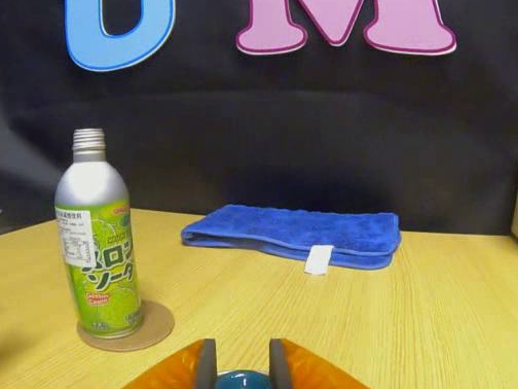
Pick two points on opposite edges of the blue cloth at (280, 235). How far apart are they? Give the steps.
Physical size ≈ 37.1 cm
Opposite edges: (183, 230), (400, 242)
Apparent size = sqrt((400 - 183)^2 + (242 - 230)^2) = 217 px
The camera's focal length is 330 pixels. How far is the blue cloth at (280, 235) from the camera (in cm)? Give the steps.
Depth = focal length * physical size / apparent size = 330 * 37.1 / 217 = 56.4 cm
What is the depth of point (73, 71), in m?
0.64
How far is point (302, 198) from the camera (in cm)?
64.0
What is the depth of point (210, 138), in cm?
63.6
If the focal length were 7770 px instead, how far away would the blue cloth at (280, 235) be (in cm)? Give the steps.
Depth = focal length * physical size / apparent size = 7770 * 37.1 / 217 = 1328.4 cm
